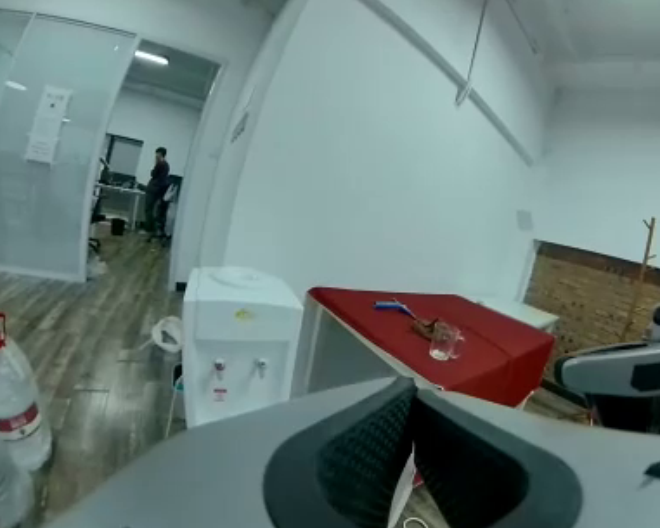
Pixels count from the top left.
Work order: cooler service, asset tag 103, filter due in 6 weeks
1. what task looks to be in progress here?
Not clear; the gripper isn't visibly holding anything
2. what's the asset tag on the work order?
Asset tag 103
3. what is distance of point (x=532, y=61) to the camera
about 1.57m
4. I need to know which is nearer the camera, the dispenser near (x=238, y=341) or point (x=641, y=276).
the dispenser near (x=238, y=341)
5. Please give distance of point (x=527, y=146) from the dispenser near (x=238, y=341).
about 2.63m
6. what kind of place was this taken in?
An indoor office space with white walls, a glass partition and wood-look flooring.
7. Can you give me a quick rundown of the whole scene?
It's an office-type room with white walls and a wood-look floor, with a white water dispenser next to a table with a red cover. A clear glass mug and a few small items sit on the red cover, and large water bottles are on the floor at left. Through a doorway, someone in dark clothes is standing near a desk.
